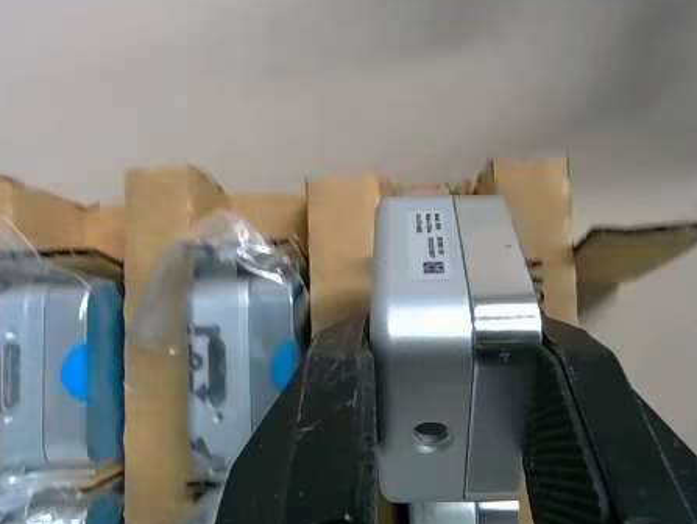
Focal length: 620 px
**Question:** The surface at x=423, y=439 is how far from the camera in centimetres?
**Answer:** 9.3 centimeters

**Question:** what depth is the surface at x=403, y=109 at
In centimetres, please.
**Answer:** 18.5 centimeters

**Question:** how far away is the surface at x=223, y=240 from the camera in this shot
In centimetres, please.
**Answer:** 13.8 centimeters

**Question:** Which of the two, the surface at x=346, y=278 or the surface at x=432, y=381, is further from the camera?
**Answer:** the surface at x=346, y=278

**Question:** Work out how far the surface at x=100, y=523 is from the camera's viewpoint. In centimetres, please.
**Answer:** 13.3 centimeters

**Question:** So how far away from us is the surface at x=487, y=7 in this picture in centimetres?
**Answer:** 18.7 centimeters

